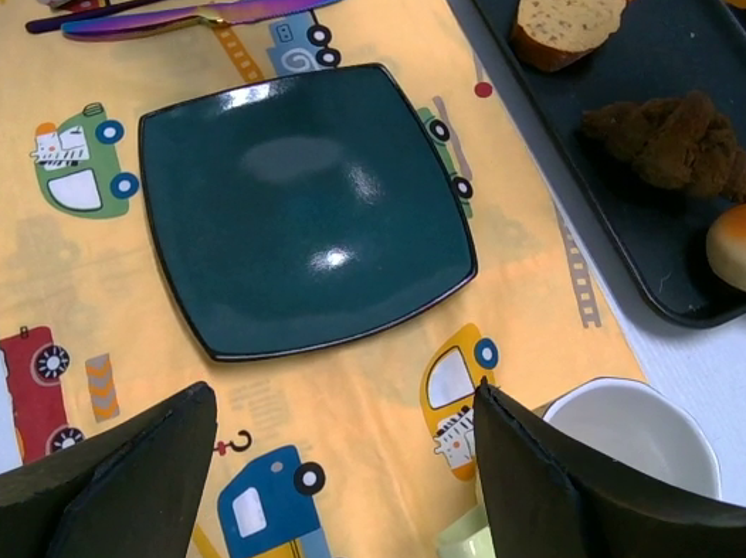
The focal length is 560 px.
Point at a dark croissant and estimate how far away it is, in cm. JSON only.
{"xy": [672, 140], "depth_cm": 34.7}
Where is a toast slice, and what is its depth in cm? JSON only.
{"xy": [566, 19], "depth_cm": 40.5}
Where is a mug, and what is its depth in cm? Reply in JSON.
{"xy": [630, 434], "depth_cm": 25.1}
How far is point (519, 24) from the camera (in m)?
0.400
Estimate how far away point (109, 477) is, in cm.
8.5
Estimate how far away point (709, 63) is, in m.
0.435
